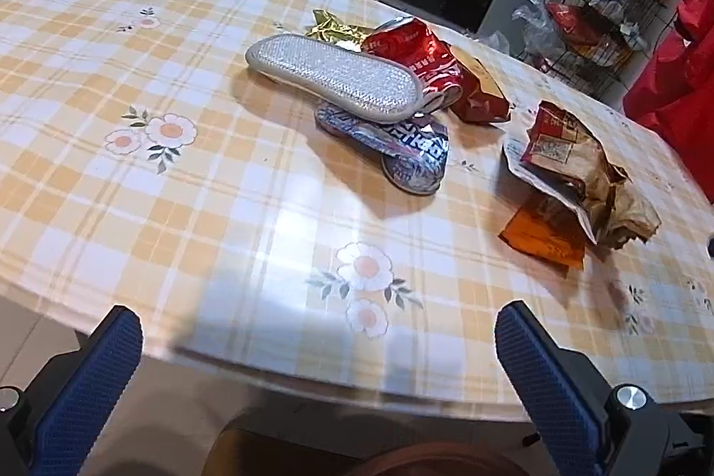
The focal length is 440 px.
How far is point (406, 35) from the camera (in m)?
0.41
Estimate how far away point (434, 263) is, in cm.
29.4
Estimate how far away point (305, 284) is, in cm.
25.3
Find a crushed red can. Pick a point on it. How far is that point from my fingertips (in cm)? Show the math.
Where the fingertips would meet: pixel (314, 294), depth ≈ 13.1 cm
Crushed red can: pixel (403, 40), depth ≈ 40.9 cm
Forward = object depth − fingertip depth = 40.9 − 13.1 = 27.8 cm
Right of the fingertips ≈ 8.7 cm
Down from the fingertips ≈ -17.2 cm
Total distance = √(forward² + right² + down²) = √(27.8² + 8.7² + (-17.2)²) = 33.8 cm
